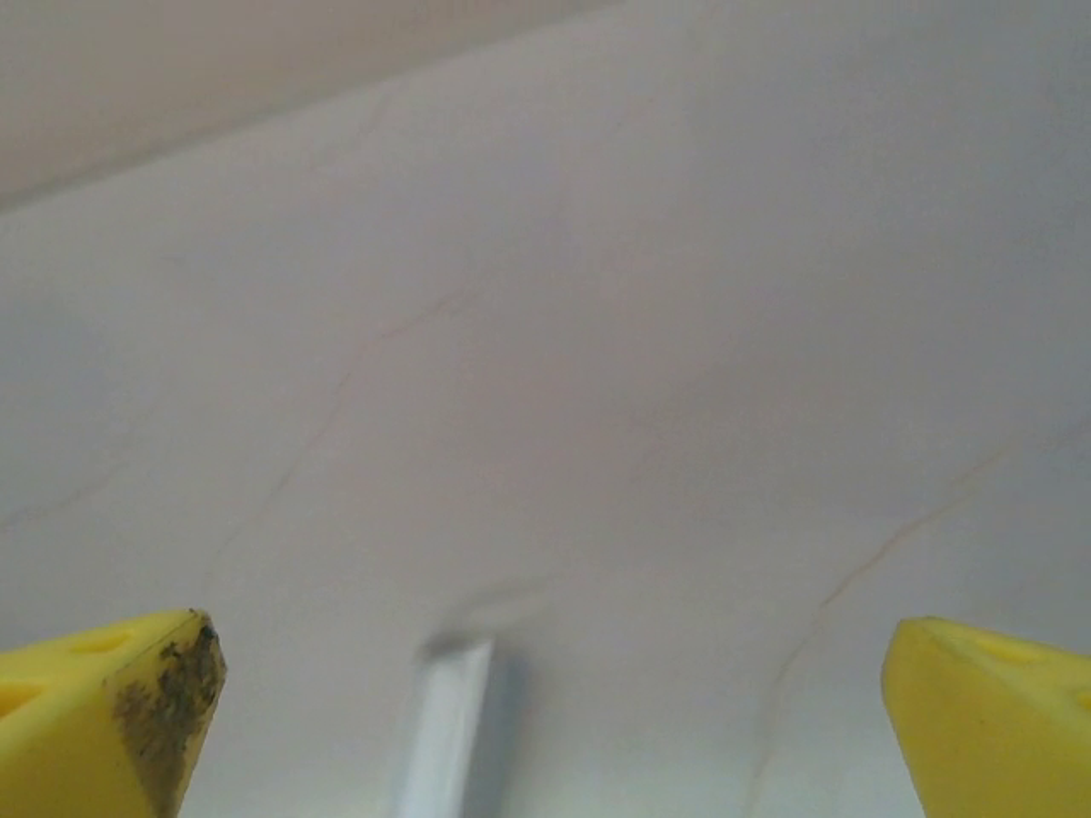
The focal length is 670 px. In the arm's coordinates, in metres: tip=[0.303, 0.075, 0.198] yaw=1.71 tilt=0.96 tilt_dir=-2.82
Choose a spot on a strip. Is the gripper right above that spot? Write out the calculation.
Strip: at (447, 743)
Going straight down, the gripper lands at: (671, 714)
Offset right in the image ≈ -0.088 m
Offset up in the image ≈ -0.011 m
Image right, in the arm's axes = (cos(yaw), sin(yaw)) = (cos(1.71), sin(1.71)) = (-0.139, 0.990)
Image up, in the arm's axes = (-sin(yaw), cos(yaw)) = (-0.990, -0.139)
Move = offset right × image right + offset up × image up = -0.088 × (-0.139, 0.990) + (-0.011) × (-0.990, -0.139) = (0.023, -0.086) m
Goal = tip + move = (0.303, 0.075) + (0.023, -0.086) = (0.326, -0.011) m
Distance to move = √(0.023² + (-0.086)²) = 0.089 m
Lined up (within 0.02 m)? 0.089 ≥ 0.02, so no
